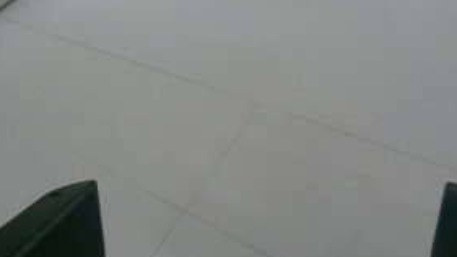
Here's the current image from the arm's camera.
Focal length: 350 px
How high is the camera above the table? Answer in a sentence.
The lens's height over the table is 0.187m.

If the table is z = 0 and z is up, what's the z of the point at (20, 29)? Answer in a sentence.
Relative to the table, the height of the point at (20, 29) is 0.000m.

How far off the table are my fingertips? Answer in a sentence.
To bring its tips level with the table, the hand must descend 0.087m.

